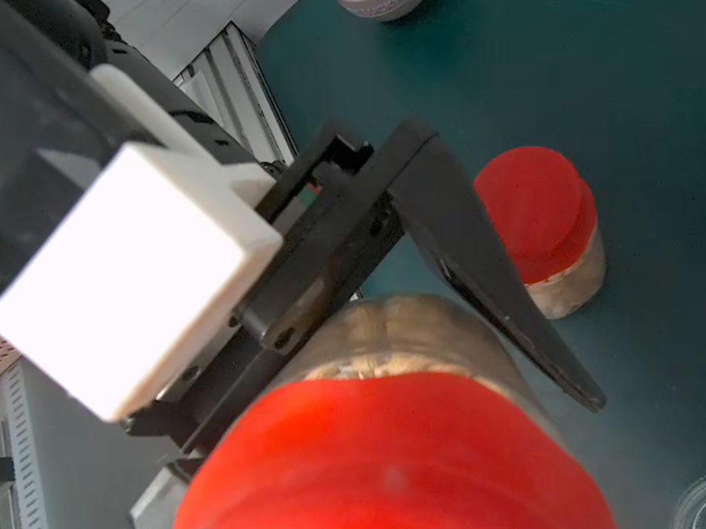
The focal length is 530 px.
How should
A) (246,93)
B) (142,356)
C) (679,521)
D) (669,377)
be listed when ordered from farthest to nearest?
(246,93) → (669,377) → (679,521) → (142,356)

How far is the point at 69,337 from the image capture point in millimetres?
64

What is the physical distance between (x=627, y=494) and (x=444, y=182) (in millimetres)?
311

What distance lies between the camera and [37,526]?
1.966ft

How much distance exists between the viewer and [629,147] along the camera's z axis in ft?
1.343

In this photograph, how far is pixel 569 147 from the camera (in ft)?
1.420

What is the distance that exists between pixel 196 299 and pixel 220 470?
2.0cm

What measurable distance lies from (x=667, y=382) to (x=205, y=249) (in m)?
0.375

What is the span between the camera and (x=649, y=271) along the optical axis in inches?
14.77

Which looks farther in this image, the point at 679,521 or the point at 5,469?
the point at 5,469

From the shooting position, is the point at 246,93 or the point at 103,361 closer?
the point at 103,361

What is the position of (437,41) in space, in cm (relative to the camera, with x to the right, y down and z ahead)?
(8.3, -19.9, 53.1)

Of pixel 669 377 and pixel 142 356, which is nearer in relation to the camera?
pixel 142 356

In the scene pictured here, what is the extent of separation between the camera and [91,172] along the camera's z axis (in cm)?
6.6

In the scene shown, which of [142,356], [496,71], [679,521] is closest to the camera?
[142,356]

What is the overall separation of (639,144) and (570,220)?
0.557 feet

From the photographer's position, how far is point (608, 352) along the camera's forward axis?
0.372 metres

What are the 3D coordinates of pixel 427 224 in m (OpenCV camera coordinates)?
(0.019, -0.009, 0.130)

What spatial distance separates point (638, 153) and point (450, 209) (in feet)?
1.123

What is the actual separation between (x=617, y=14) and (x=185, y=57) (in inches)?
19.22

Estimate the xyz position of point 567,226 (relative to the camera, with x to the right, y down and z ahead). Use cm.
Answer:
(11.6, -1.8, 28.4)

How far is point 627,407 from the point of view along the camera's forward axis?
0.355 meters

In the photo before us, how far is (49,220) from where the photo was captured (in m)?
0.065
